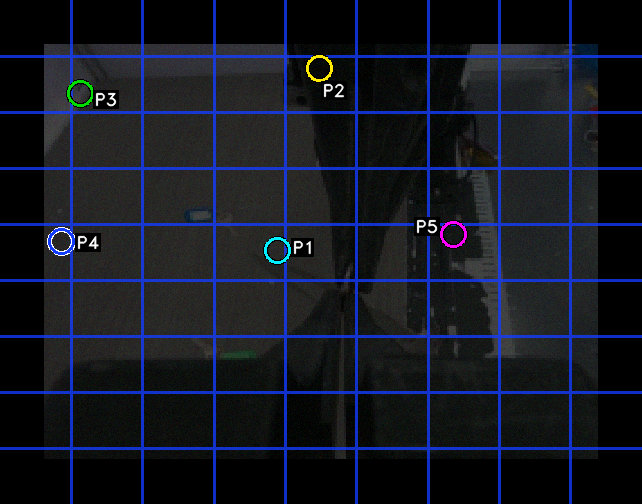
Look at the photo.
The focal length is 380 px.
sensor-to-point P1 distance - 56.5 centimeters
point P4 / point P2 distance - 67.2 centimeters
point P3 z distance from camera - 87.7 centimeters
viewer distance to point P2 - 11.3 centimeters
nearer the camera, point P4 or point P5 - Point P5
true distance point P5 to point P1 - 26.1 centimeters
